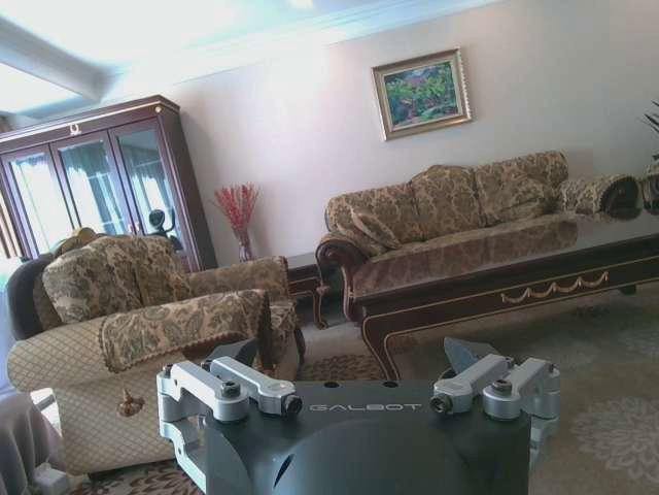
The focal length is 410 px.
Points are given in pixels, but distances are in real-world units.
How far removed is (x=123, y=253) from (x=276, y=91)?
2329mm

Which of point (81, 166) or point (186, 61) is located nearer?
point (81, 166)

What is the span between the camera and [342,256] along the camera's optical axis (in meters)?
2.895

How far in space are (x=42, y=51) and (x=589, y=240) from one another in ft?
12.570

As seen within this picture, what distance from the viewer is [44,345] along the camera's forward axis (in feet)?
4.845

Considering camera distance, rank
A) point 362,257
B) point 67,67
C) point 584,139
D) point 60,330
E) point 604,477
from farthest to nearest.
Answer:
point 584,139 > point 67,67 > point 362,257 > point 60,330 > point 604,477

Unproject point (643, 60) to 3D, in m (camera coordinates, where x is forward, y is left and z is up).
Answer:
(3.500, -2.712, 1.674)

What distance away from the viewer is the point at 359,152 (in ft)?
12.117

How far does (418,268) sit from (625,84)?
10.056 ft

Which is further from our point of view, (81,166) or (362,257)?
(81,166)

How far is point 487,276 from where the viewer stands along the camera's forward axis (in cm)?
169.4

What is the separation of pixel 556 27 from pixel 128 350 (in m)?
4.101

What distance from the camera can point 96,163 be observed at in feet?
11.126

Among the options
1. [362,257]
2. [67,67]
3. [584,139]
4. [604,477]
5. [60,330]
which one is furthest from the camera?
[584,139]

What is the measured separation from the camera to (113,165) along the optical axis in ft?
10.988

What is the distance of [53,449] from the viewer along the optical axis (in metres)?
1.751

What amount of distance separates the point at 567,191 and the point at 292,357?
2487mm

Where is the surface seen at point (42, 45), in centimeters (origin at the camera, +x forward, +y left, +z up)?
(299.8, 214.8, 154.2)

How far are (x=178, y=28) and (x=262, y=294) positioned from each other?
8.968ft

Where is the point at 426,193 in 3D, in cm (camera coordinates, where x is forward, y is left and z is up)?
(344.7, -81.4, 50.6)

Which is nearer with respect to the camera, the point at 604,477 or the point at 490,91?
the point at 604,477

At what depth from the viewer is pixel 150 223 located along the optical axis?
3.462m

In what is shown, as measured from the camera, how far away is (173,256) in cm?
238.0
